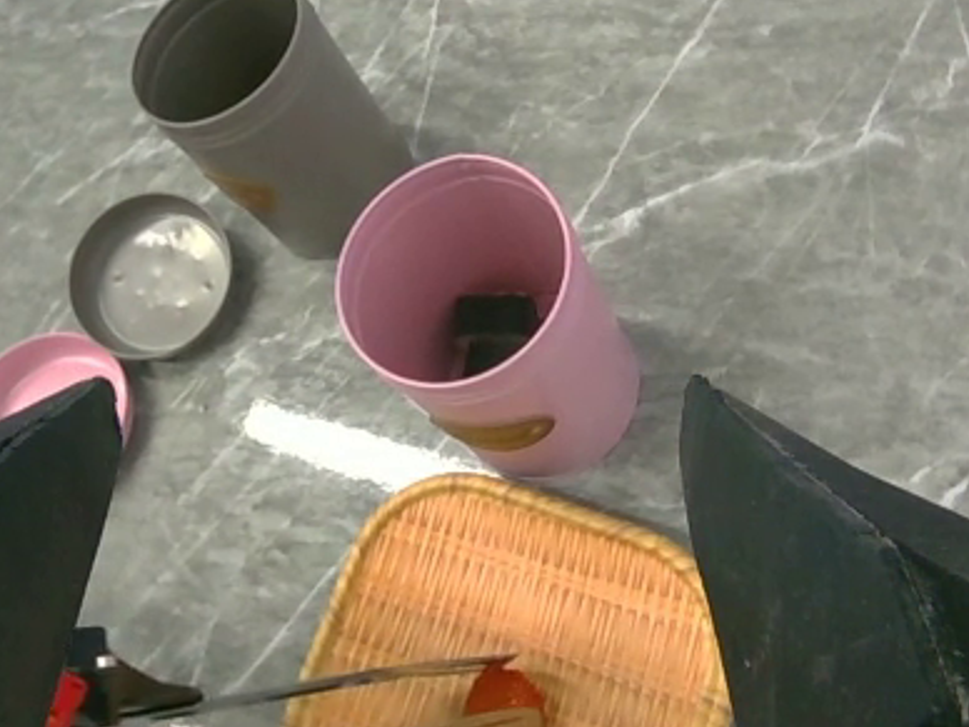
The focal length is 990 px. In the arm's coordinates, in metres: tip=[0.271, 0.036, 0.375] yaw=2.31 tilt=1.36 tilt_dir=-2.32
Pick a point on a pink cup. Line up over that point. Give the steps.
Pink cup: pixel (468, 226)
Spot straight below the gripper: (698, 657)
Gap right in the picture ≈ -0.075 m
Gap up in the picture ≈ 0.189 m
Picture right, in the arm's axes = (cos(yaw), sin(yaw)) = (cos(2.31), sin(2.31)) = (-0.674, 0.739)
Picture up, in the arm's axes = (-sin(yaw), cos(yaw)) = (-0.739, -0.674)
Move = gap right × picture right + gap up × picture up = -0.075 × (-0.674, 0.739) + 0.189 × (-0.739, -0.674) = (-0.089, -0.183) m
New position = tip + move = (0.271, 0.036) + (-0.089, -0.183) = (0.182, -0.147) m
Length of the move = √((-0.089)² + (-0.183)²) = 0.203 m
Already lined up (within 0.02 m)? 0.203 ≥ 0.02, so no
